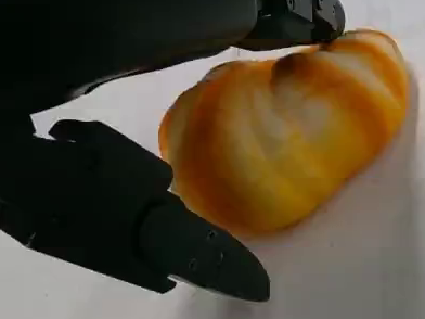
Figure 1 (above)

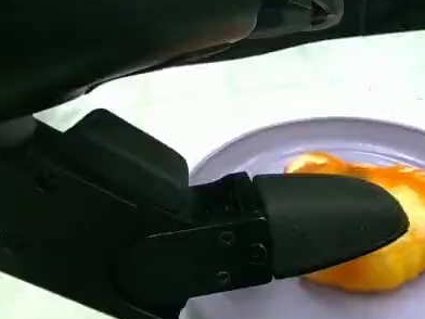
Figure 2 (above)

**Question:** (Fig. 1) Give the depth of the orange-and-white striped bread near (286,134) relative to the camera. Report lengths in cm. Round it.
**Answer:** The depth of the orange-and-white striped bread near (286,134) is 15 centimetres.

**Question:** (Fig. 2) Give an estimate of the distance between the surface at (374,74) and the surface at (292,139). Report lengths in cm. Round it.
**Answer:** Between the surface at (374,74) and the surface at (292,139), the distance is 19 centimetres.

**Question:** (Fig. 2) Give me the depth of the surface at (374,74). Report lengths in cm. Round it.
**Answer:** Relative to the camera, the surface at (374,74) sits at a depth of 45 centimetres.

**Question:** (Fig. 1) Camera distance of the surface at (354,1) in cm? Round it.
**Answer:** The picture puts the surface at (354,1) at a depth of 24 centimetres.

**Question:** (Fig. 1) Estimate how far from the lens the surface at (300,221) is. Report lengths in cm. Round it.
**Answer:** The camera is separated from the surface at (300,221) by 17 centimetres.

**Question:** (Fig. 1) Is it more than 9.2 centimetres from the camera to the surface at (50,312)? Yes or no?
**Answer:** yes

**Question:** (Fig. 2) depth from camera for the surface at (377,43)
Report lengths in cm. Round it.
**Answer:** The surface at (377,43) appears at a camera distance of 53 centimetres.

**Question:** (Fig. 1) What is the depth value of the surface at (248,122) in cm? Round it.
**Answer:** Measured from the camera, the surface at (248,122) is 15 centimetres away.

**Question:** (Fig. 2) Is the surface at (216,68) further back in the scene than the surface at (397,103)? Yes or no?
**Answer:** yes

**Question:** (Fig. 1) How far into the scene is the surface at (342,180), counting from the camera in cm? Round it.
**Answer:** The depth of the surface at (342,180) is 16 centimetres.

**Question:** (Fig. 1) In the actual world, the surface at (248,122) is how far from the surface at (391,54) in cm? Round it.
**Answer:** The surface at (391,54) lies at a distance from the surface at (248,122) of about 6 centimetres.

